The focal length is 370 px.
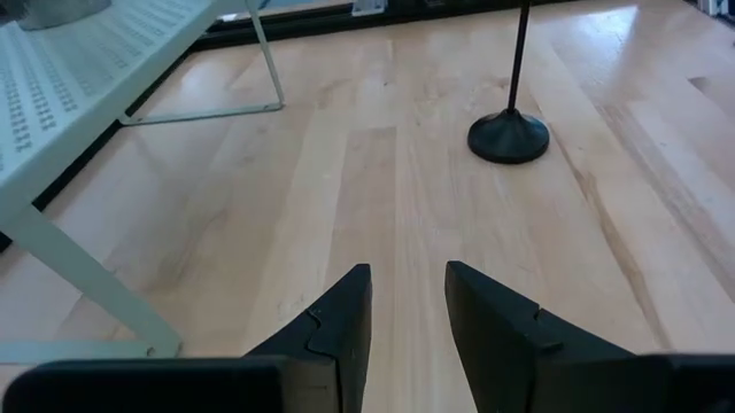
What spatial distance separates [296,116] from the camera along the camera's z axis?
1.368 feet

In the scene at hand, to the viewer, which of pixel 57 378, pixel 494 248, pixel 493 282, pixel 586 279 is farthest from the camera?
pixel 494 248

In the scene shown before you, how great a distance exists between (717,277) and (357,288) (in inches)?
9.64

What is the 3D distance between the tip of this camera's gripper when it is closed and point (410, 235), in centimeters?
16.4

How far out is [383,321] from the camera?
22.8cm

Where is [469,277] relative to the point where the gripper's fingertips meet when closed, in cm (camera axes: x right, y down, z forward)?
(1.5, -0.2, -1.7)

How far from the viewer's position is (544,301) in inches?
8.72

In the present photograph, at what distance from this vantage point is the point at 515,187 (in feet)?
0.95

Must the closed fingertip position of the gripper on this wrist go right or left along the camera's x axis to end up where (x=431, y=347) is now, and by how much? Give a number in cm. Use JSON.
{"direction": "right", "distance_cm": 2.5}

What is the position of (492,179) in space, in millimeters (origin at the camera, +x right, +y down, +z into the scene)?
(98, -25, 301)

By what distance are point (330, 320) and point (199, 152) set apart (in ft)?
1.25

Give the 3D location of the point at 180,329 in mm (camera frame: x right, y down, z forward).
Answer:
(-126, 79, 246)

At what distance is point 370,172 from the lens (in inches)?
12.98

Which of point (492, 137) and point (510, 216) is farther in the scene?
point (492, 137)

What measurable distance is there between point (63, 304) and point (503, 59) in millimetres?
491

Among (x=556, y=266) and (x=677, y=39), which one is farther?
(x=677, y=39)

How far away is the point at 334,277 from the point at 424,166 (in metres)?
0.13

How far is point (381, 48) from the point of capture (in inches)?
20.17

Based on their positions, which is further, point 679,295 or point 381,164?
point 381,164

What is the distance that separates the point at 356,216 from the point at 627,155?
0.22 meters

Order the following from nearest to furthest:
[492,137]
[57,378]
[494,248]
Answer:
1. [57,378]
2. [494,248]
3. [492,137]

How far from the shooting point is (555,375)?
0.05 m

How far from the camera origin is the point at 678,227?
0.24 metres

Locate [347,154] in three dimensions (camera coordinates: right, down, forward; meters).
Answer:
(-0.022, -0.054, 0.354)

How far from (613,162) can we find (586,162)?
0.066 ft

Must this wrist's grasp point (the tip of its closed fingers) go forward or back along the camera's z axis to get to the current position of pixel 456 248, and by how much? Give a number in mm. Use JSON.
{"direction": "forward", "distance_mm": 149}

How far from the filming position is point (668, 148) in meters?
0.30
